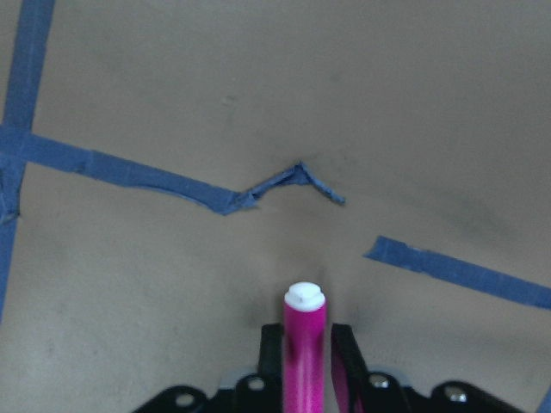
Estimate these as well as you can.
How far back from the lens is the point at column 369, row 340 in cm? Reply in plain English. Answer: It's roughly 16.5 centimeters from the lens.
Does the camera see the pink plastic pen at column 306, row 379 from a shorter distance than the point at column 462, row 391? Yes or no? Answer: No.
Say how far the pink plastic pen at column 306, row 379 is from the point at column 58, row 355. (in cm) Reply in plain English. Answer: Looks like 10.0 centimeters.
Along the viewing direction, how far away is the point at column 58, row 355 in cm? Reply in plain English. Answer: It's 16.0 centimeters away.
